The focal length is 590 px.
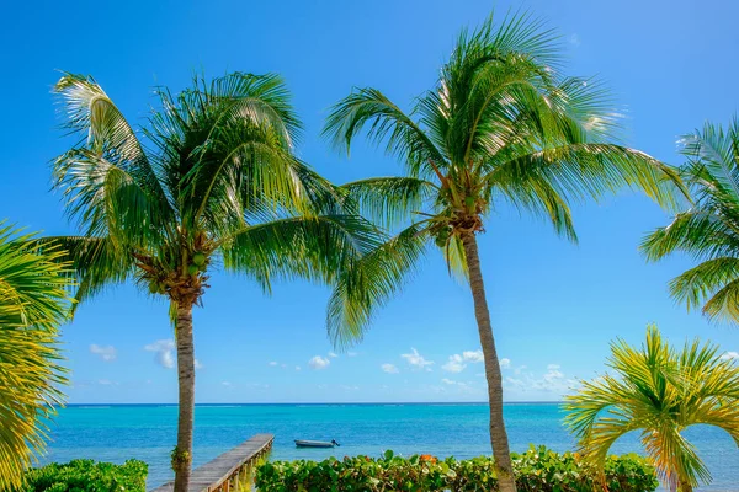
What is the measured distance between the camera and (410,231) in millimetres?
8711

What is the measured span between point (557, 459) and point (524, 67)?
5.36m

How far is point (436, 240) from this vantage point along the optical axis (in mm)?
8266

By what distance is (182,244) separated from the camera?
8.41 m

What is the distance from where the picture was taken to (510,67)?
7465 mm

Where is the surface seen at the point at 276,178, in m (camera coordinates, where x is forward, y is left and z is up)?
(7.22, 1.13, 0.82)

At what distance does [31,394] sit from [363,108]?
588 cm

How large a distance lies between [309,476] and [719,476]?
74.6 feet

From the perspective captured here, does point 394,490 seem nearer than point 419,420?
Yes

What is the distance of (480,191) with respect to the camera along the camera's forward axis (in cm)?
818

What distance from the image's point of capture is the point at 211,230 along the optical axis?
29.5 ft

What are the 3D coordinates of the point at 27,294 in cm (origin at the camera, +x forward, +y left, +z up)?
(406, 234, -33)

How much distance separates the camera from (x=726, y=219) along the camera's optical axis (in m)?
9.95

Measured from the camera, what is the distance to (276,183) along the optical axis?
7.32 m

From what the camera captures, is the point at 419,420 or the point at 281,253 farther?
the point at 419,420

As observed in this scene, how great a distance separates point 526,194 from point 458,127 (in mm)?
1463

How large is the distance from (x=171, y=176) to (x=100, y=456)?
3379cm

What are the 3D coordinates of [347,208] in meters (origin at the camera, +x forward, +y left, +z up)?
(9.13, 0.33, 0.58)

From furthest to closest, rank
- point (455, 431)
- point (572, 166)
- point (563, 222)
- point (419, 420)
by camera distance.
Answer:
1. point (419, 420)
2. point (455, 431)
3. point (563, 222)
4. point (572, 166)

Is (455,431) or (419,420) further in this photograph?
(419,420)

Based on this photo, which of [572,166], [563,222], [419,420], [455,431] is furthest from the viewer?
[419,420]

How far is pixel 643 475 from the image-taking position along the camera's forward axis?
25.8 ft

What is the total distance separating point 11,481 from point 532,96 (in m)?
6.45
